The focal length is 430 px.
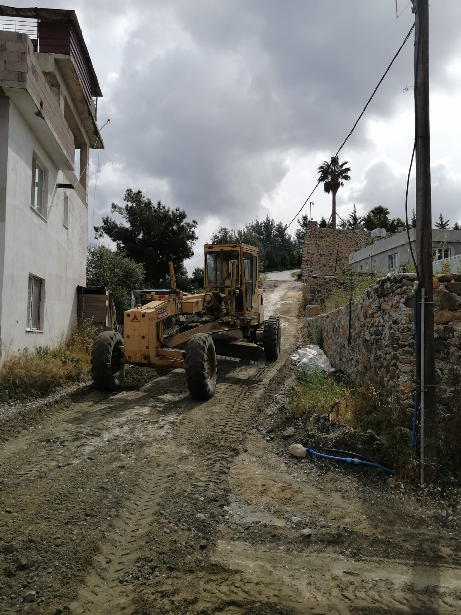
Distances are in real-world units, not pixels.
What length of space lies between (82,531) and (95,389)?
523cm

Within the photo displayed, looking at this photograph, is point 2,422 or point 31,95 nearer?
point 2,422

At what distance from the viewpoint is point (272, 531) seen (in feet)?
12.3

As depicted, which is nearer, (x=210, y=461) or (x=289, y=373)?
(x=210, y=461)

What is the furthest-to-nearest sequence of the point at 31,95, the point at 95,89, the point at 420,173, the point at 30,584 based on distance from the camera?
1. the point at 95,89
2. the point at 31,95
3. the point at 420,173
4. the point at 30,584

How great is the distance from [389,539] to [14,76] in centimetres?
1042

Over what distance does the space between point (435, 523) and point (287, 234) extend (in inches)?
2066

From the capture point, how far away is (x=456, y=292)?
523cm

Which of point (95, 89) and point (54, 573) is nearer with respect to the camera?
point (54, 573)

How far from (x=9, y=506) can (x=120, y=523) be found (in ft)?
3.50

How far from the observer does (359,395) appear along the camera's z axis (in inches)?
246

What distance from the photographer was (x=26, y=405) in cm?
761

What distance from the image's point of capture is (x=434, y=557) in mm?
3492

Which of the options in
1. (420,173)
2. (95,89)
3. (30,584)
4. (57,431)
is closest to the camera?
(30,584)

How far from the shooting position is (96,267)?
21141 mm

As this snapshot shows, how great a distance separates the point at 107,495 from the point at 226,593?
5.75 feet

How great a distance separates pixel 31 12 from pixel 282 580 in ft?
58.2

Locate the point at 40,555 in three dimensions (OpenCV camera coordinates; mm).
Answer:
(-1411, 1840, 3193)

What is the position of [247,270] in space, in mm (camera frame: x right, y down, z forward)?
(433, -964, 11211)

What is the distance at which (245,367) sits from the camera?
1167 centimetres

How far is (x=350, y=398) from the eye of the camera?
248 inches

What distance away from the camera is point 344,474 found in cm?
485

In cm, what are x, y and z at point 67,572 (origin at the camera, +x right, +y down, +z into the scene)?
(-115, 187, 305)
